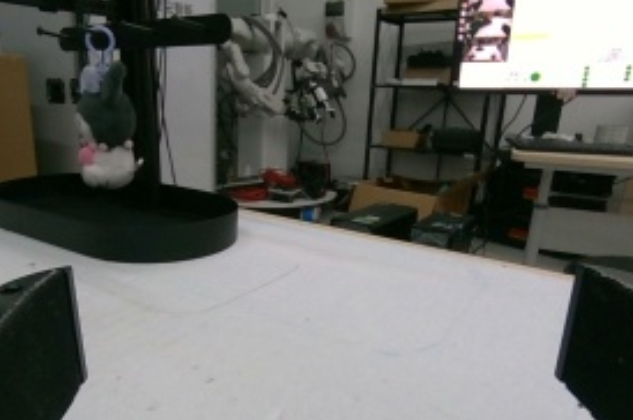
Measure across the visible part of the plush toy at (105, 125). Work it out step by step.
Real size ≈ 12.0 cm
Edge pixels: (97, 66), (114, 187)
Apparent size = sqrt((114 - 97)^2 + (187 - 66)^2) = 122 px
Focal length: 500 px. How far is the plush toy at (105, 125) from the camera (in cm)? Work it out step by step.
Distance = focal length * real size / apparent size = 500 * 12.0 / 122 = 49.2 cm
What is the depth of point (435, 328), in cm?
30.2
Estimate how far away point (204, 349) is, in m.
0.272
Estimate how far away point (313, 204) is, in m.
3.032
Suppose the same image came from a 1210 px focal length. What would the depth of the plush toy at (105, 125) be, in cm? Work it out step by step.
Distance = focal length * real size / apparent size = 1210 * 12.0 / 122 = 119.0 cm
